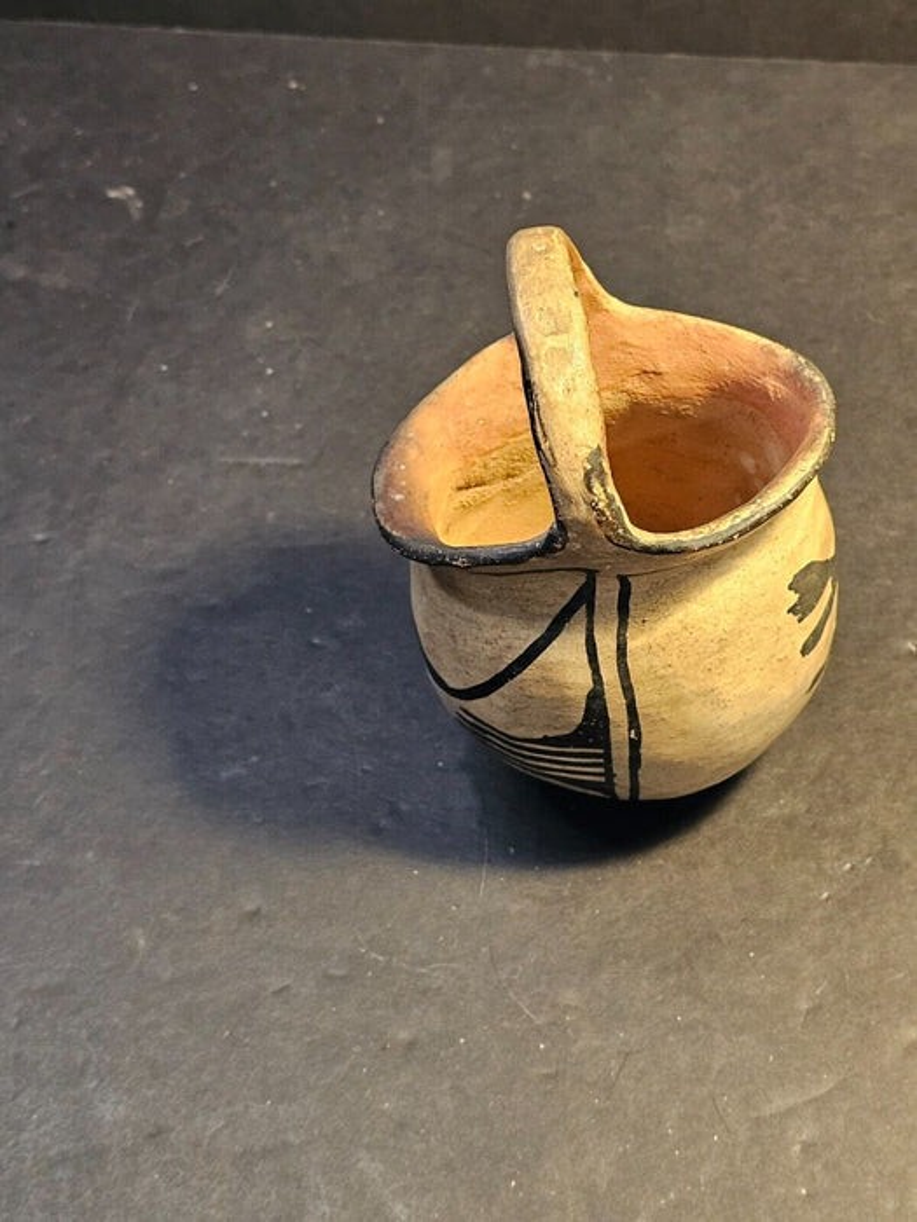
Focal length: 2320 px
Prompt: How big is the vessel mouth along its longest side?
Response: 8.5 cm

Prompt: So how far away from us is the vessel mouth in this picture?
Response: 44.5 cm

